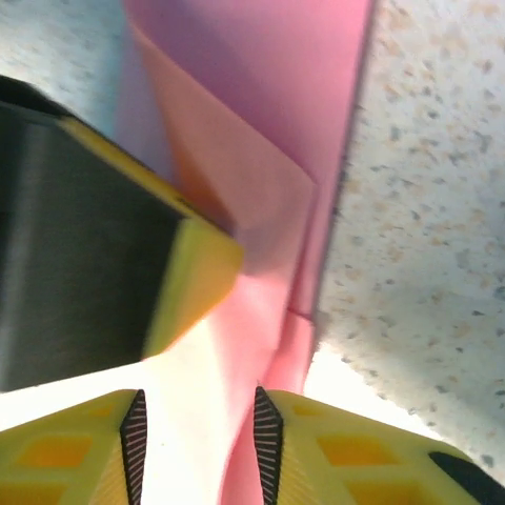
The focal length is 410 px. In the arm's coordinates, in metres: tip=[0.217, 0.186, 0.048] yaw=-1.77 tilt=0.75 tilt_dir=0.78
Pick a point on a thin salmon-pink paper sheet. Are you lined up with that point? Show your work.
Thin salmon-pink paper sheet: pixel (237, 99)
Going straight down, the gripper lands at: (285, 360)
Error right in the picture ≈ -0.015 m
Error up in the picture ≈ 0.082 m
Picture right, in the arm's axes = (cos(yaw), sin(yaw)) = (cos(-1.77), sin(-1.77)) = (-0.198, -0.980)
Picture up, in the arm's axes = (-sin(yaw), cos(yaw)) = (0.980, -0.198)
Move = error right × picture right + error up × picture up = -0.015 × (-0.198, -0.980) + 0.082 × (0.980, -0.198) = (0.083, -0.002) m
Target = tip + move = (0.217, 0.186) + (0.083, -0.002) = (0.300, 0.184) m
Length of the move = √(0.083² + (-0.002)²) = 0.083 m
Lined up (within 0.02 m)? 0.083 ≥ 0.02, so no
